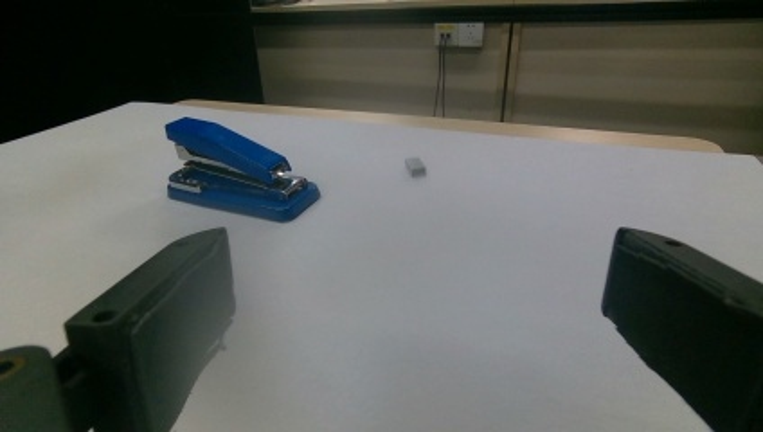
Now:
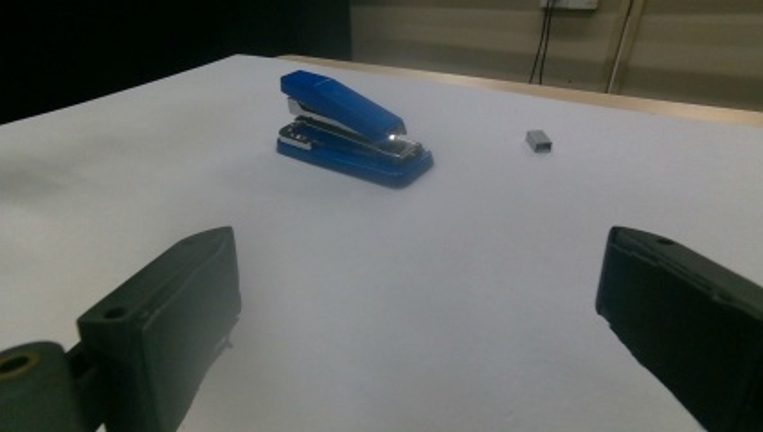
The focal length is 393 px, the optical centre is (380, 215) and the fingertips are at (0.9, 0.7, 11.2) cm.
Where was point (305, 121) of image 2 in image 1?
[194, 166]
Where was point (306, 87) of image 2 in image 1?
[191, 133]
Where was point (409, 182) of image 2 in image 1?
[296, 215]
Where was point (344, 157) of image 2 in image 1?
[233, 197]
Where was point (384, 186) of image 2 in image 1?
[272, 221]
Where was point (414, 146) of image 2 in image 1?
[300, 181]
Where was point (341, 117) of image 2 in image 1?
[226, 160]
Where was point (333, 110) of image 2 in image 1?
[219, 153]
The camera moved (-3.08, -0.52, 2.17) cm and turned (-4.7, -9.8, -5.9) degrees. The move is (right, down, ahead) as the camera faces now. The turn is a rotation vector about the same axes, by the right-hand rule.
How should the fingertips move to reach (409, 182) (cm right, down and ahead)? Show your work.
Match in image 1: (296, 215)
Lens distortion: small
With the camera's turn undone = (296, 215) rotated by (4.7, 9.8, 5.9) degrees = (366, 178)
Parallax in x = 366 - 409 = -43 px
Pixels from centre = 366 - 380 = -14 px
Depth = (focal length * move right - pixels from centre * move ahead) / parallax = (393 * (-3.08) - (-14) * 2.17) / (-43) = (-1210.44 - (-30.38)) / (-43) = -1180.06 / (-43) = 27.4 cm
Right of the camera = (x - centre x) * depth / focal length = (409 - 380) * 27.4 / 393 = 2.0 cm
Down from the camera = (y - centre y) * depth / focal length = (182 - 215) * 27.4 / 393 = -2.3 cm
From the fingertips = (right, down, depth) - fingertips = (2.0, -2.3, 27.4) - (0.9, 0.7, 11.2) = (1.1, -3.0, 16.2) cm
Between the fingers? no
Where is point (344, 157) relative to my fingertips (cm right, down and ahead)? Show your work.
Match in image 1: (233, 197)
Lens distortion: small
With the camera's turn undone = (233, 197) rotated by (4.7, 9.8, 5.9) degrees = (309, 155)
Parallax in x = 309 - 344 = -35 px
Pixels from centre = 309 - 380 = -71 px
Depth = (focal length * move right - pixels from centre * move ahead) / parallax = (393 * (-3.08) - (-71) * 2.17) / (-35) = (-1210.44 - (-154.07)) / (-35) = -1056.37 / (-35) = 30.2 cm
Right of the camera = (x - centre x) * depth / focal length = (344 - 380) * 30.2 / 393 = -2.8 cm
Down from the camera = (y - centre y) * depth / focal length = (157 - 215) * 30.2 / 393 = -4.5 cm
From the fingertips = (right, down, depth) - fingertips = (-2.8, -4.5, 30.2) - (0.9, 0.7, 11.2) = (-3.7, -5.2, 19.0) cm
Between the fingers? no
